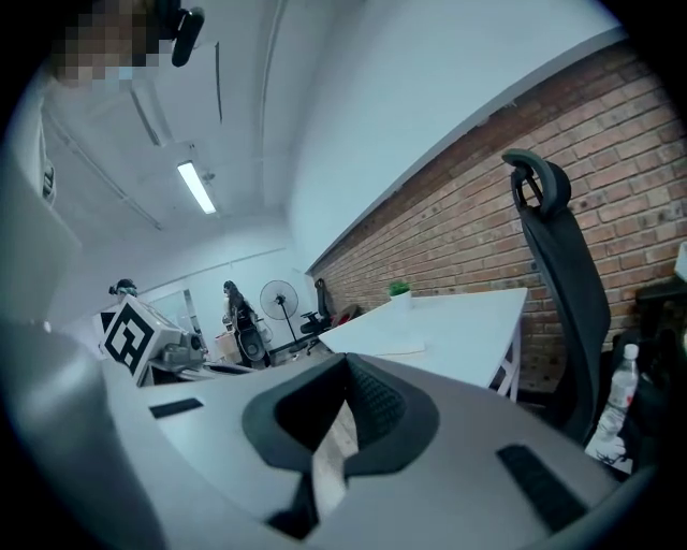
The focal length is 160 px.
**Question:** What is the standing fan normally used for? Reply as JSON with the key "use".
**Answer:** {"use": "moving air to cool a room"}

**Question:** What's the depth of the spot at pixel (424, 189) in this frame? Use metres. Reply in plain English.
**Answer:** The camera is 0.83 m from the spot at pixel (424, 189).

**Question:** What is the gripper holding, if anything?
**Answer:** The gripper does not appear to be holding anything.

**Question:** Is the spot at pixel (430, 146) or is the spot at pixel (376, 217) the farther one from the camera? Reply in plain English.
**Answer:** It's the spot at pixel (376, 217).

**Question:** is the spot at pixel (396, 349) more distant from the lens than the spot at pixel (204, 189)
**Answer:** No

**Question:** depth from camera for the spot at pixel (237, 217)
Use metres. Reply in plain English.
**Answer:** It's roughly 3.32 m from the lens.

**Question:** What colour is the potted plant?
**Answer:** Green

